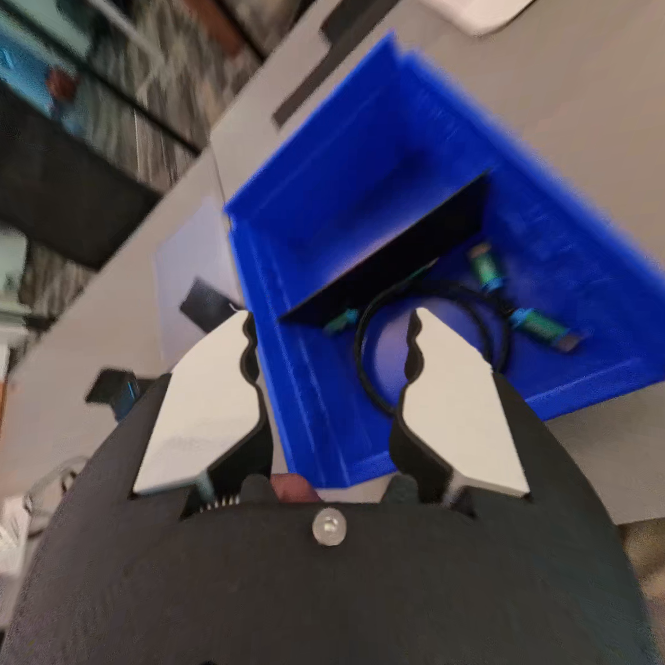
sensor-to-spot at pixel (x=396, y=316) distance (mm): 276
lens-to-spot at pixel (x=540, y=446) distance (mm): 66
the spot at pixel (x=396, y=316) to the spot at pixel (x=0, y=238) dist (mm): 6094
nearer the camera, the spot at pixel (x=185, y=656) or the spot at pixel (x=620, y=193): spot at pixel (x=185, y=656)
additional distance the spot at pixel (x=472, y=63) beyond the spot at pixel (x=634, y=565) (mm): 102
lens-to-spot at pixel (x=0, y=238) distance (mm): 3912
